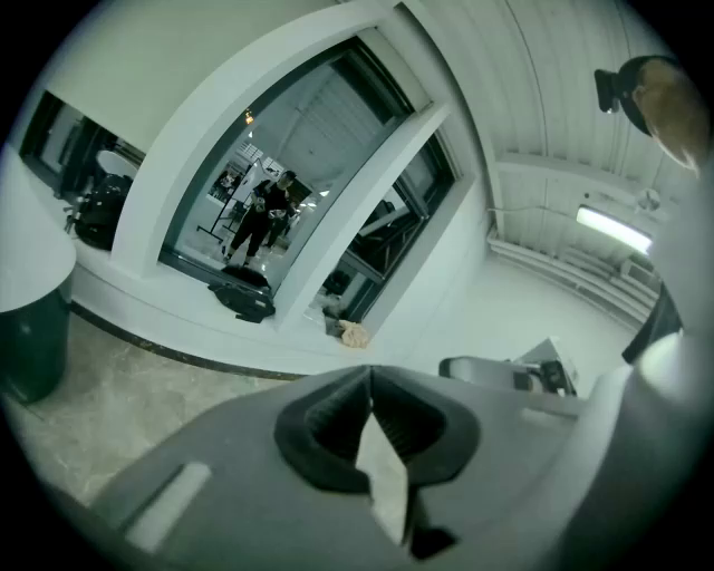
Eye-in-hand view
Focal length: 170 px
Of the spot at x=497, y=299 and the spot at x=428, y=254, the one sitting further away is the spot at x=497, y=299.
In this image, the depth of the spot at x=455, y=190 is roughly 1.5 meters.
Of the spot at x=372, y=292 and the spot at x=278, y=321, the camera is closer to the spot at x=278, y=321.
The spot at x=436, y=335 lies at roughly 2.4 meters from the camera.
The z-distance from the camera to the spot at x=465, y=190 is 1.4 meters.
